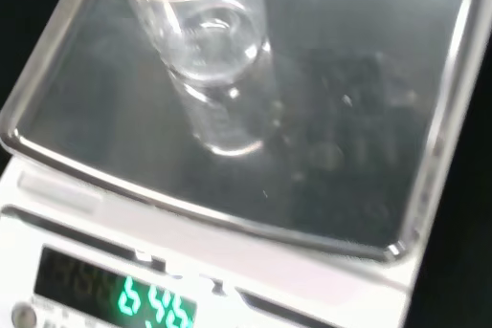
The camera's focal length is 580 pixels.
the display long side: 7.6 centimeters
